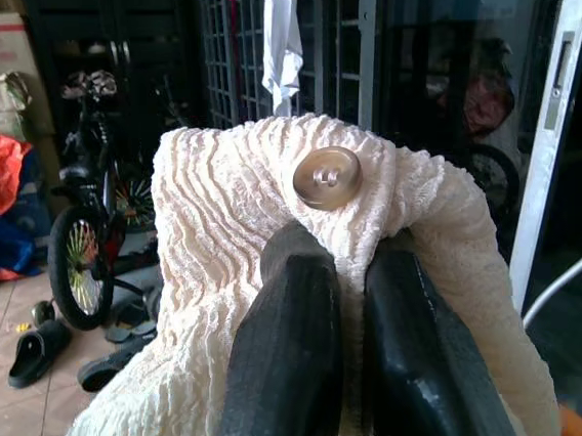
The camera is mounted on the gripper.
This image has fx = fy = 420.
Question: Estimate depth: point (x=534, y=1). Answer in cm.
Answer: 76.6cm

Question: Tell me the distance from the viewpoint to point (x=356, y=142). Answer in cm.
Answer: 8.7cm

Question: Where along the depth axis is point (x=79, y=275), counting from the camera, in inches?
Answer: 58.6in

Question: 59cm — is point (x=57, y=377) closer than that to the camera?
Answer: No

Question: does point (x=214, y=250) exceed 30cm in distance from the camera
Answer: No

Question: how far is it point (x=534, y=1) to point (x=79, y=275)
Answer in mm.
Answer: 1527mm

